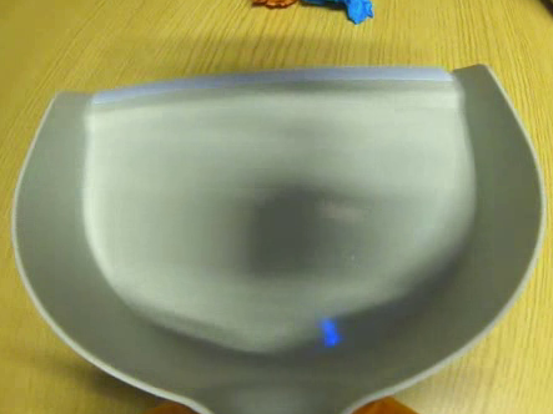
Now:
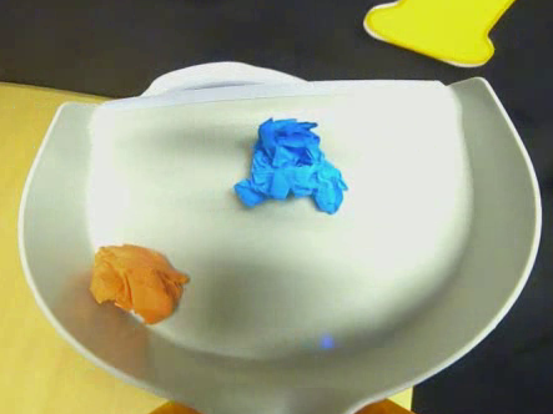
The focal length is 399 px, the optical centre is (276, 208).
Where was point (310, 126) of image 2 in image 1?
moved
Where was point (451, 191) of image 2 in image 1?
moved
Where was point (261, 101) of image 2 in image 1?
moved
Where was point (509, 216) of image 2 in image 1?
moved
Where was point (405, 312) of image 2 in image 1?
moved
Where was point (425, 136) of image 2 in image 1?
moved
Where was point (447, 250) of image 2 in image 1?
moved
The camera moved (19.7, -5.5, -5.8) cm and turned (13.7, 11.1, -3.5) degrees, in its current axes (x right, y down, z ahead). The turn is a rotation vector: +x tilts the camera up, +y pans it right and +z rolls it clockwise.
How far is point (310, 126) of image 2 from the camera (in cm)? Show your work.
Same point in image 1: it moved, so can't triangulate
Estimated depth ≈ 17.1 cm
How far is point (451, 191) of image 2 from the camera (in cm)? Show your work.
Same point in image 1: it moved, so can't triangulate
Estimated depth ≈ 16.0 cm
